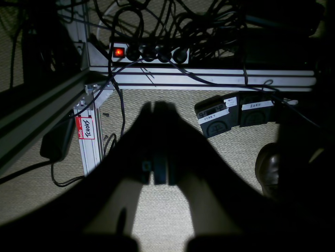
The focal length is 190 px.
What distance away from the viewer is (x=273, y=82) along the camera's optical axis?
50.6 cm

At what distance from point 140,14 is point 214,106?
0.310 metres

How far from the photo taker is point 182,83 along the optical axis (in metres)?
0.506

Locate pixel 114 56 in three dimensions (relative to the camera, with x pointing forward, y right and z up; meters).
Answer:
(0.475, -0.131, 0.173)

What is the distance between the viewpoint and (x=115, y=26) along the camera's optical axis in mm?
470

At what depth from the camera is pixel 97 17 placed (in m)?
0.449

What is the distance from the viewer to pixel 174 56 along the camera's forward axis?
1.595 feet

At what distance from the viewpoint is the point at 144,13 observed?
0.471m

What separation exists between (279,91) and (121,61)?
425 mm

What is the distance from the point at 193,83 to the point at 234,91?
12.8cm

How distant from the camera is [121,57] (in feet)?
1.564

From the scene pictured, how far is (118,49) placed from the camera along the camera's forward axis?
1.546ft

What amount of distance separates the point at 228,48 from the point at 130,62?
0.817 feet

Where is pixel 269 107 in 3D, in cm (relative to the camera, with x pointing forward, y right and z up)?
(55.4, 29.4, 5.4)
